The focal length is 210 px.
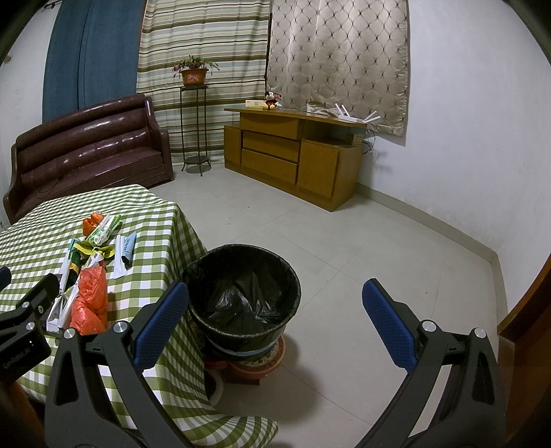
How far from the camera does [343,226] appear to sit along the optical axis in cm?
140.8

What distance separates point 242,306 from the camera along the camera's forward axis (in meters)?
0.439

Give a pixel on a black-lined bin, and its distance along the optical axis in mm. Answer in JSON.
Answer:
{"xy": [245, 296], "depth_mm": 456}

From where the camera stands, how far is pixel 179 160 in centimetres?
212.7

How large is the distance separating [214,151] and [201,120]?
38.6cm

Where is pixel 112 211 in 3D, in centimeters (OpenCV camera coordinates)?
(-35.0, -2.4, 35.6)

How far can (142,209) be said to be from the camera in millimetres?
365

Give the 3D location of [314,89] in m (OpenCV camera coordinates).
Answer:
(0.352, -1.236, 1.668)

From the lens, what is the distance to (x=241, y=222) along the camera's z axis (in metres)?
1.383

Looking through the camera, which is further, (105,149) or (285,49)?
(285,49)

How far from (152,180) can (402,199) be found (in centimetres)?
227.2

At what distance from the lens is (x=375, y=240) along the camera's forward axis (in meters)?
1.300

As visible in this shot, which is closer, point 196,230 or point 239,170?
point 196,230

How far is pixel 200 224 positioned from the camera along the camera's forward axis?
1.340 meters

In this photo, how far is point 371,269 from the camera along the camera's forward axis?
1075 mm

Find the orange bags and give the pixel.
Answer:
[90,296]

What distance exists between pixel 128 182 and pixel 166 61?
146.9cm

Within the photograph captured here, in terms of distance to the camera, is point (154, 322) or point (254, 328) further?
point (254, 328)

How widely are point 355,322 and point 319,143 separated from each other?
3.718 feet
